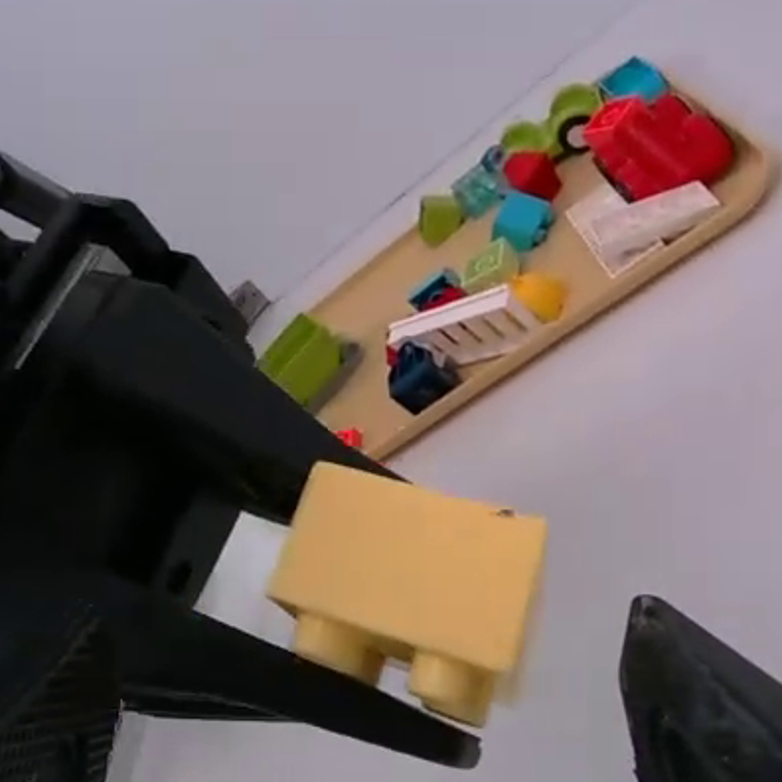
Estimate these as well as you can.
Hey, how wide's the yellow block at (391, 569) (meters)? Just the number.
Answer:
0.031
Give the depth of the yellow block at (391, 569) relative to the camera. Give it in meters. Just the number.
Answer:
0.096
